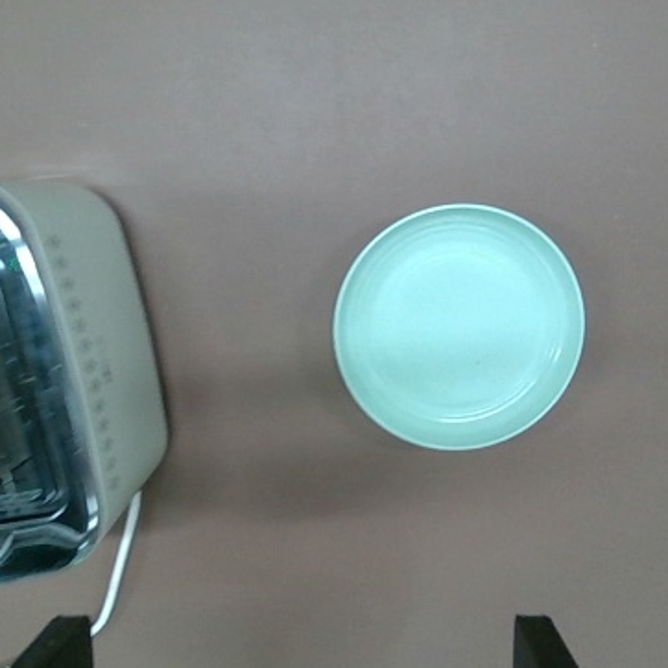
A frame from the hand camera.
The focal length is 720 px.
> Figure out whether the pale green plate located at x=458, y=323 lies left or right of the hand.
right
> In which direction and by how much should the end effector translate sideways to align with the toaster located at x=6, y=279?
left 18.6cm
> Please estimate how far the toaster located at x=6, y=279 lies ahead of the gripper tips along its pointing axis.
24.9cm
